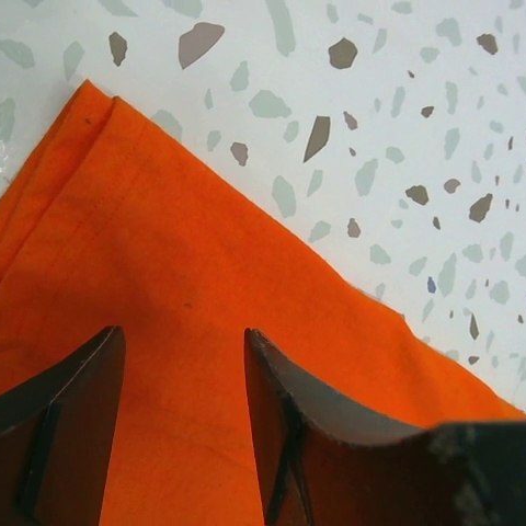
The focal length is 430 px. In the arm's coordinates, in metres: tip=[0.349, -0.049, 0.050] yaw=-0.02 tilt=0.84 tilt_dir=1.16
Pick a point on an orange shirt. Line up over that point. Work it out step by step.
Orange shirt: at (178, 252)
Where the gripper would land: (151, 316)
Offset right in the picture ~ 0.012 m
Offset up in the picture ~ 0.027 m
Picture right, in the arm's axes = (cos(yaw), sin(yaw)) = (cos(-0.02), sin(-0.02)) = (1.000, -0.020)
Picture up, in the arm's axes = (-sin(yaw), cos(yaw)) = (0.020, 1.000)
Move = offset right * picture right + offset up * picture up = 0.012 * (1.000, -0.020) + 0.027 * (0.020, 1.000) = (0.013, 0.027) m
New position = tip + move = (0.349, -0.049) + (0.013, 0.027) = (0.362, -0.022) m
Length of the move = sqrt(0.013**2 + 0.027**2) = 0.030 m
Already lined up (within 0.02 m)? 0.030 >= 0.02, so no
